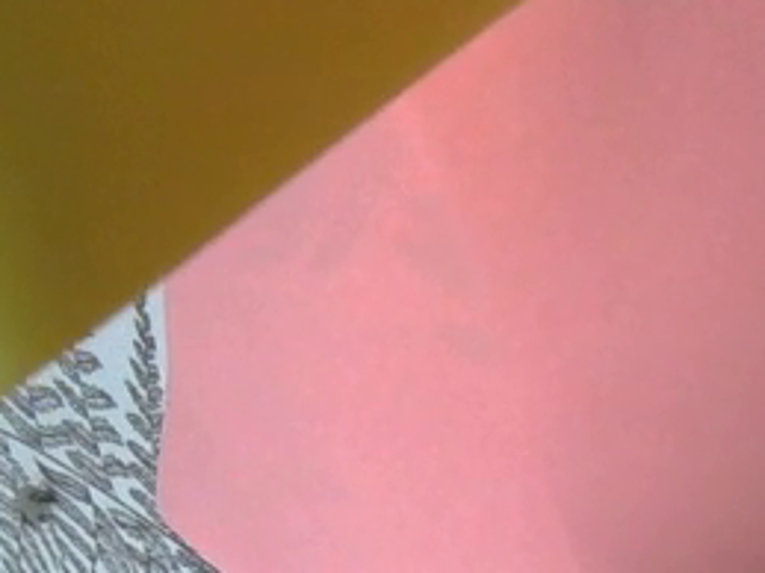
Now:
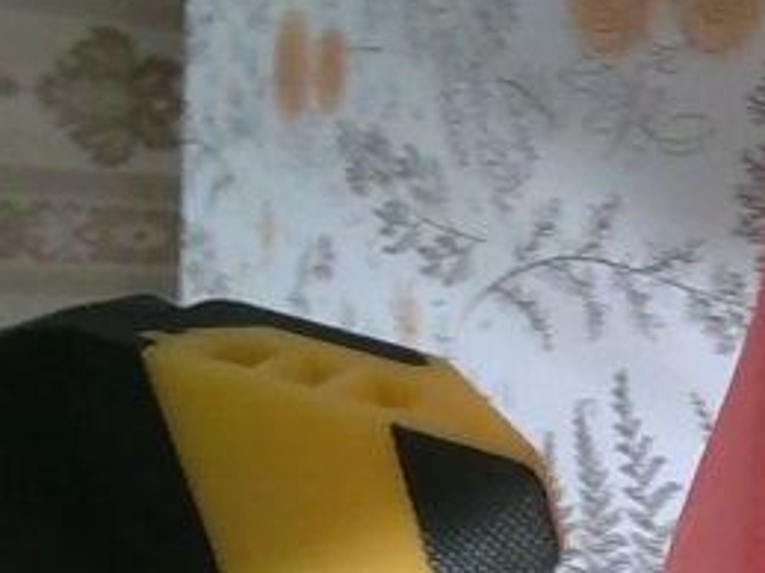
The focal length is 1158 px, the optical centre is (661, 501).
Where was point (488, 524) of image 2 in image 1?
moved
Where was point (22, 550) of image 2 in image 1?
out of view
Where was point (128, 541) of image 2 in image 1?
out of view
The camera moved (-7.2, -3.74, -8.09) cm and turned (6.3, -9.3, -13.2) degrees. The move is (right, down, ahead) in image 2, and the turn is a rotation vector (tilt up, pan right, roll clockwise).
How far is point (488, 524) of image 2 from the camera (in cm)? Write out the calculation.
Same point in image 1: it moved, so can't triangulate
Depth by eye ≈ 15.1 cm
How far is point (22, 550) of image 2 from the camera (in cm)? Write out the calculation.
Same point in image 1: out of view, so can't triangulate
Depth by eye ≈ 16.4 cm
